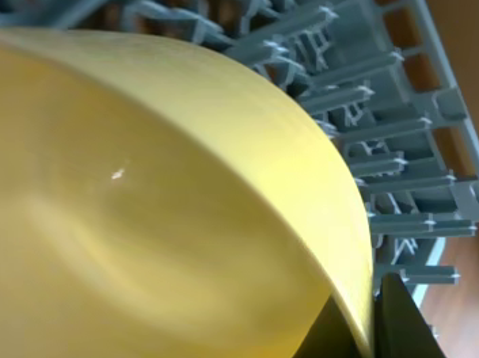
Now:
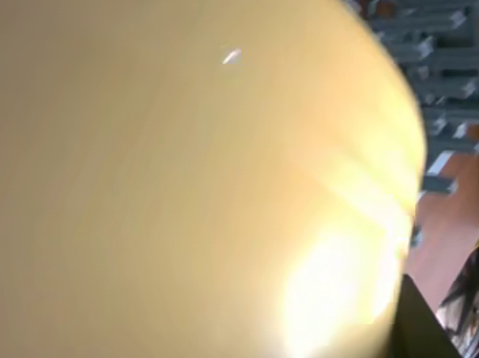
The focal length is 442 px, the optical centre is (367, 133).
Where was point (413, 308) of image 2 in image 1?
on the gripper
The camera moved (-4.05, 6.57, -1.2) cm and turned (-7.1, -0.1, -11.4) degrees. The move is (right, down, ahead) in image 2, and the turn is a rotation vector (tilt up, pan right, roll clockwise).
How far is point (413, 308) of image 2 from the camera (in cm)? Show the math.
In image 1: it moves with the camera, so can't triangulate
Depth by eye ≈ 7.5 cm
